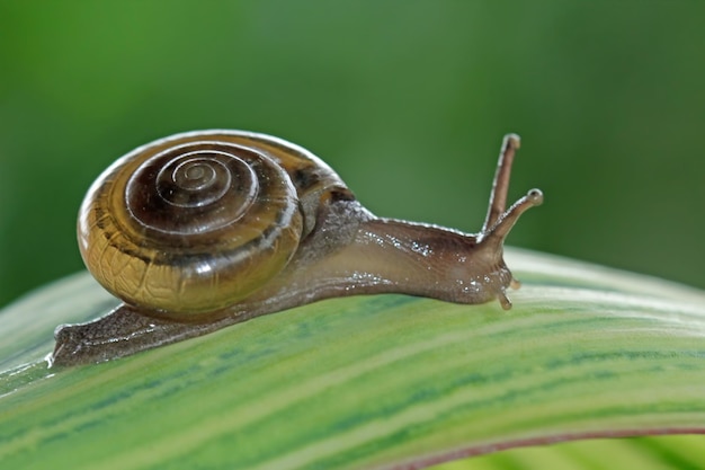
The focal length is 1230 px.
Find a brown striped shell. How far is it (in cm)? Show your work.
Position in the image: (199, 219)
Edge pixels: (85, 259), (335, 174)
Span in the image = sqrt((335 - 85)^2 + (259 - 174)^2) = 264 px
Real span: about 1.5 cm
Depth = focal length * real span / span in the image = 1230 * 1.5 / 264 = 7.0 cm
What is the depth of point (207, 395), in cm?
5.7
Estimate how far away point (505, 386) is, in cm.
5.5
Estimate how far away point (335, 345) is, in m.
0.060
